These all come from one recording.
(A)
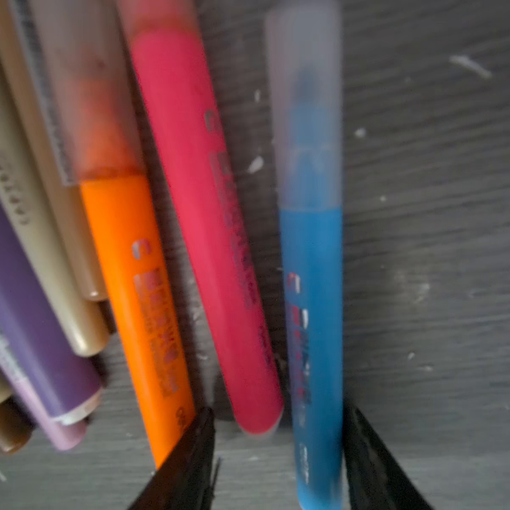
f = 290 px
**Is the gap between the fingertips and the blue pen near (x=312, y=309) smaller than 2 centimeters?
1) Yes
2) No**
2)

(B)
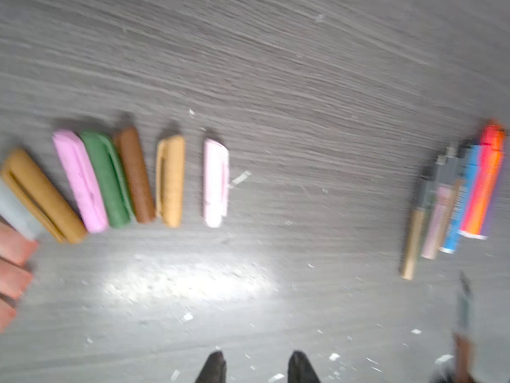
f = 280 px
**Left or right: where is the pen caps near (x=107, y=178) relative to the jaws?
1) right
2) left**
2)

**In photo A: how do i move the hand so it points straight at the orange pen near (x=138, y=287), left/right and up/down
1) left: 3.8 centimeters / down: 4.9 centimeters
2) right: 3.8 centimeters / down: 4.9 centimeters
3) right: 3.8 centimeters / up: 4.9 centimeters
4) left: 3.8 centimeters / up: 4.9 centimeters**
4)

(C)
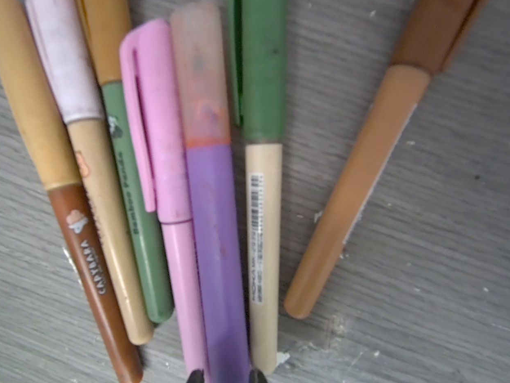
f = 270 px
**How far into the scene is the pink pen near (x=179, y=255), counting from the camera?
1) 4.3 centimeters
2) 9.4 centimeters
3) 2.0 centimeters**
2)

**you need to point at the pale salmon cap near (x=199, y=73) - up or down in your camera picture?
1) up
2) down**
1)

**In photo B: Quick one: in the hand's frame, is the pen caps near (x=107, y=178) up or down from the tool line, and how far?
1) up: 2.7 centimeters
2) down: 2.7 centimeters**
1)

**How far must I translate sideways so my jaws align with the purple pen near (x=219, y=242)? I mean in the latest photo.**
left: 0.5 centimeters

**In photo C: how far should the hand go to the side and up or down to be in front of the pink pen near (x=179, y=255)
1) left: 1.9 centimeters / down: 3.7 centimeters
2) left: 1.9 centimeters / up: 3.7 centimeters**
2)

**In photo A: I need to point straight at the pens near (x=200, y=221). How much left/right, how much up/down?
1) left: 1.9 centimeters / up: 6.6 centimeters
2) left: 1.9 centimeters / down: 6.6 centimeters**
1)

